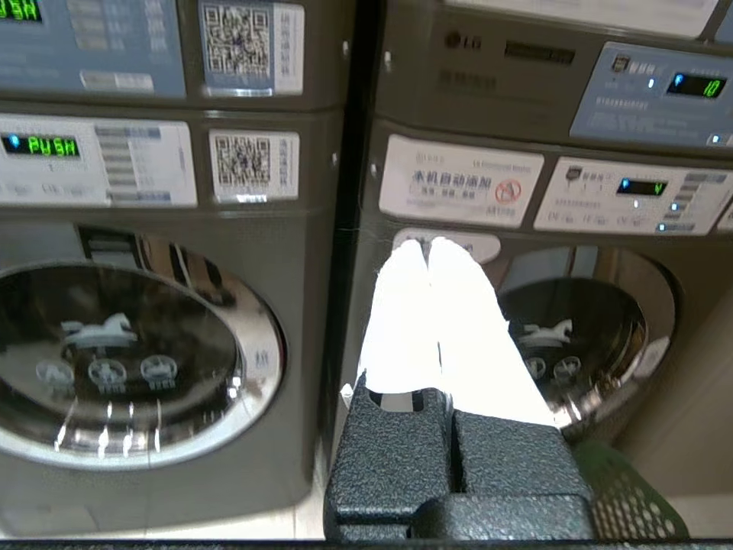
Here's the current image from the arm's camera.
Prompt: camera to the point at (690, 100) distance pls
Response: The camera is 556mm from the point at (690, 100).

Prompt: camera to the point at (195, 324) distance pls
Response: The camera is 757mm from the point at (195, 324).

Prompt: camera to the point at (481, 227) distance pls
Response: The camera is 657mm from the point at (481, 227).

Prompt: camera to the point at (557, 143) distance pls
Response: The camera is 580mm from the point at (557, 143).

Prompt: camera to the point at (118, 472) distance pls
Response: The camera is 941mm from the point at (118, 472).

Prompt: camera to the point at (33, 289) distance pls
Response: The camera is 673mm from the point at (33, 289).

